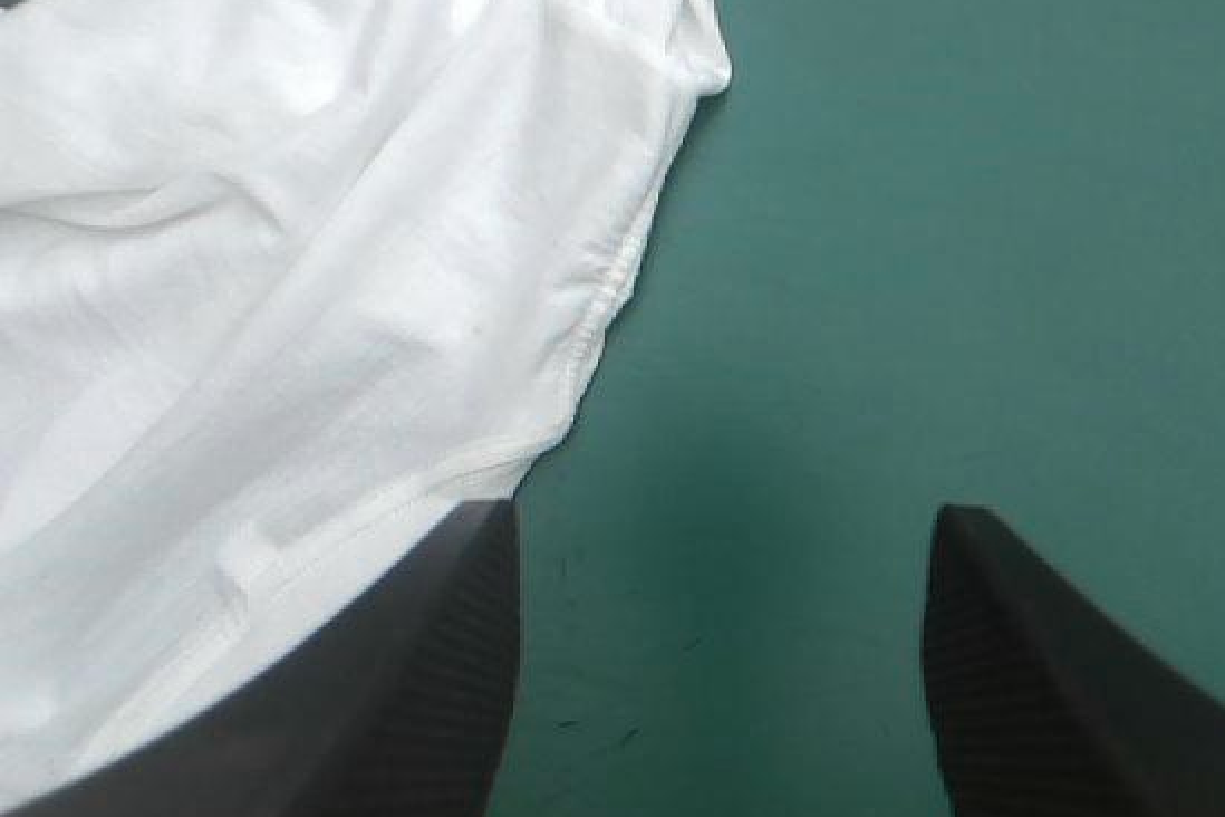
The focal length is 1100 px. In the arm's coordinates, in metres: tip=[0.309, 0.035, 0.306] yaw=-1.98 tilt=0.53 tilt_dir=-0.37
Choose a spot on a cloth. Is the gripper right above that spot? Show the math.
Cloth: at (340, 141)
Going straight down, the gripper lands at: (728, 517)
Error right in the image ≈ -0.123 m
Error up in the image ≈ 0.113 m
Image right, in the arm's axes = (cos(yaw), sin(yaw)) = (cos(-1.98), sin(-1.98)) = (-0.398, -0.917)
Image up, in the arm's axes = (-sin(yaw), cos(yaw)) = (0.917, -0.398)
Move = error right × image right + error up × image up = -0.123 × (-0.398, -0.917) + 0.113 × (0.917, -0.398) = (0.153, 0.068) m
Target = tip + move = (0.309, 0.035) + (0.153, 0.068) = (0.462, 0.103) m
Distance to move = √(0.153² + 0.068²) = 0.167 m
Lined up (within 0.02 m)? 0.167 ≥ 0.02, so no
